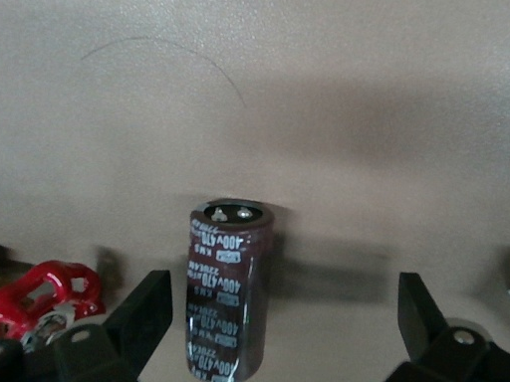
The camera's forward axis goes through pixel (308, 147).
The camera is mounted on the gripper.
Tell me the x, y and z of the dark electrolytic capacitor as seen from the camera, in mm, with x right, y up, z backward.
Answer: (-26, -27, -128)
